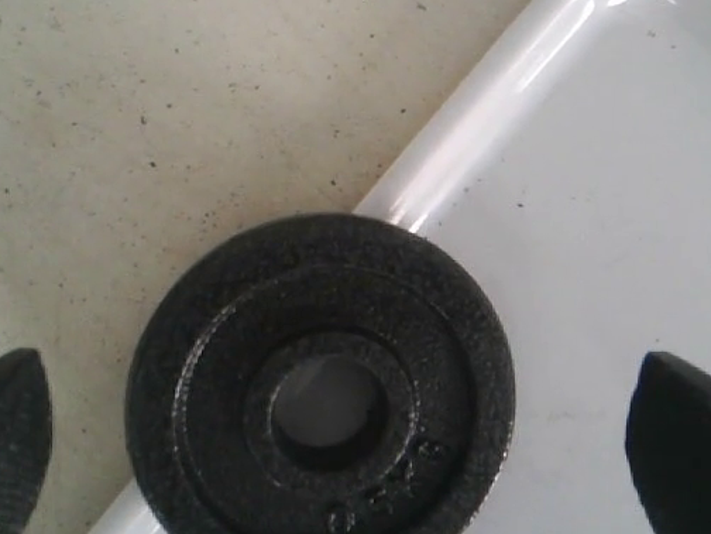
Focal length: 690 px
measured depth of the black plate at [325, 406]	178 millimeters
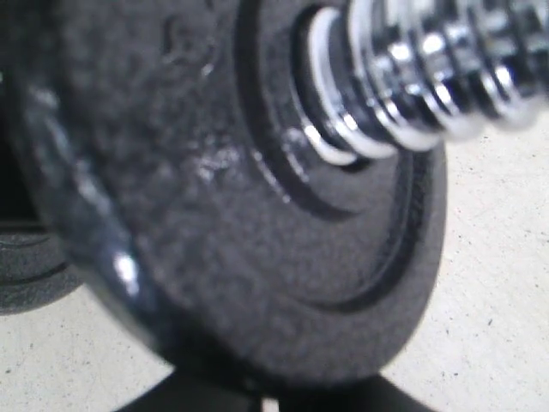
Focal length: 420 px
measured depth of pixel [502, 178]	215 millimeters
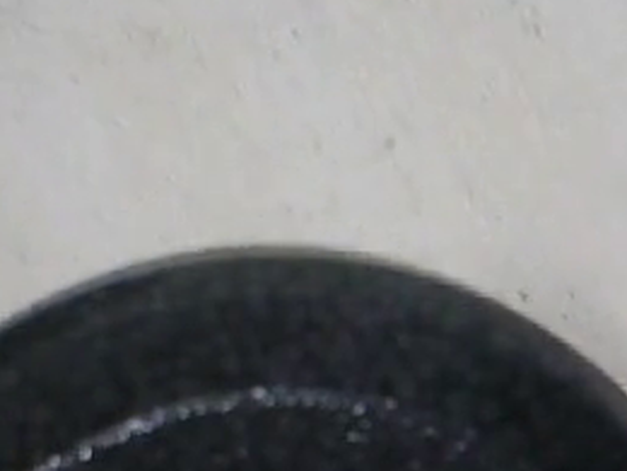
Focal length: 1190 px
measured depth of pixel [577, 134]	309 millimeters
